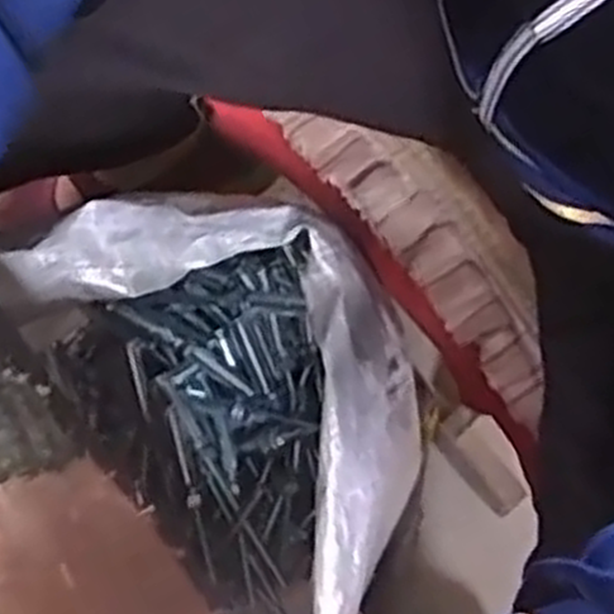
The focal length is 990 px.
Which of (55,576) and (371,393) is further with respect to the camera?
(371,393)

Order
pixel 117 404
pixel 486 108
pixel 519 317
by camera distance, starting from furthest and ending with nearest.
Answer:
pixel 117 404 → pixel 519 317 → pixel 486 108

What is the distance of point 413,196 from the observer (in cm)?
53.1

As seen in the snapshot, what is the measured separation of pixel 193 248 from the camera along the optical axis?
1.555ft

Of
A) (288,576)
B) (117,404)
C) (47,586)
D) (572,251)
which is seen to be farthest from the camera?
(117,404)

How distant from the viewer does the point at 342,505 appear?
449 millimetres

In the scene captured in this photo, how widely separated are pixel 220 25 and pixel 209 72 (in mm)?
28

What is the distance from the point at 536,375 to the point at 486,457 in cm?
29.0

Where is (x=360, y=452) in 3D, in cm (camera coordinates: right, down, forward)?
(2.4, 6.6, 45.1)

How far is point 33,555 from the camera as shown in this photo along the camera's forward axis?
32.2 cm

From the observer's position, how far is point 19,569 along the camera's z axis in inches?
12.47

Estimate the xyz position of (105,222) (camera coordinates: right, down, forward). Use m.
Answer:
(-0.099, -0.042, 0.493)

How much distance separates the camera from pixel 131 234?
48.8 centimetres

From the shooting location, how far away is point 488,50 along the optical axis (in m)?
0.366

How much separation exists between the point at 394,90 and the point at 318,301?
11.0cm

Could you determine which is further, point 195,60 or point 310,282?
point 310,282

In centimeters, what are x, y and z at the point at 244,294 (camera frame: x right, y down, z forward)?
(-3.6, -0.7, 58.1)

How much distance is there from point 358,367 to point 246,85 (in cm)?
13.7

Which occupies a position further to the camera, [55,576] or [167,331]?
[167,331]

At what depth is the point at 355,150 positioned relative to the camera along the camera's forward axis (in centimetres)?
53.8

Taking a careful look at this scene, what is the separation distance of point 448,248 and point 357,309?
0.296ft

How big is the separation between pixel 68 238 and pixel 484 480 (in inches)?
16.44

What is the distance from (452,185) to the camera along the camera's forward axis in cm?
53.2
